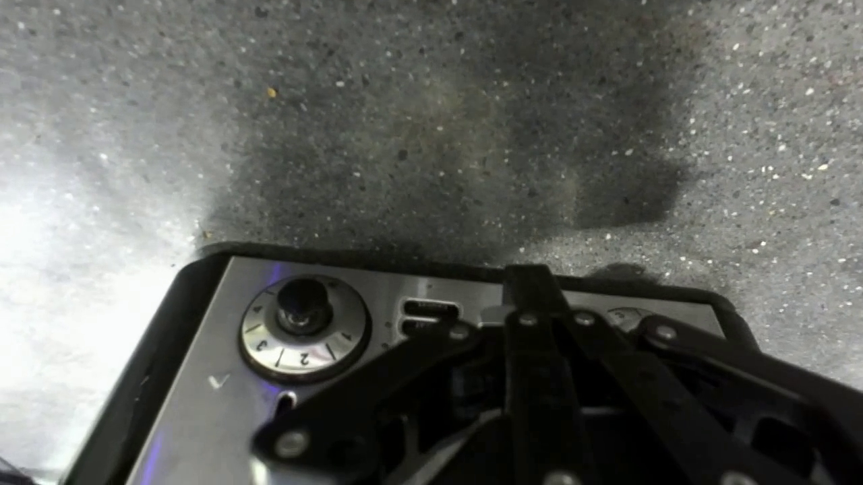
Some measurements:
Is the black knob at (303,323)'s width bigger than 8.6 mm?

Yes

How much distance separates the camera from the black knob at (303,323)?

186 mm

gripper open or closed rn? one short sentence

The gripper looks closed.

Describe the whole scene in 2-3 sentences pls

A black mechanical gripper reaches in from the bottom right, over a silver appliance panel with black edges. The panel has a numbered dial with a black grip on the left, small labeled buttons beside it, and another dial partly hidden on the right. It sits on a speckled gray surface with shadows across it and a bright glare on the left.

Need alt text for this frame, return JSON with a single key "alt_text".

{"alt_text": "Wrist camera view of a black gripper over a silver appliance panel with a numbered dial, on a speckled gray surface"}

